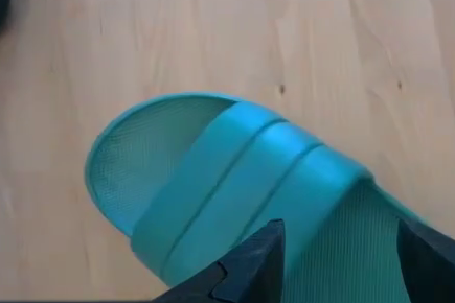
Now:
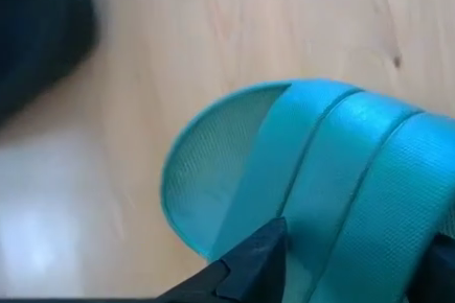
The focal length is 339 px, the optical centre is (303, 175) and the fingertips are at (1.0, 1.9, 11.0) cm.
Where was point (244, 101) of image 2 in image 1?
[172, 104]
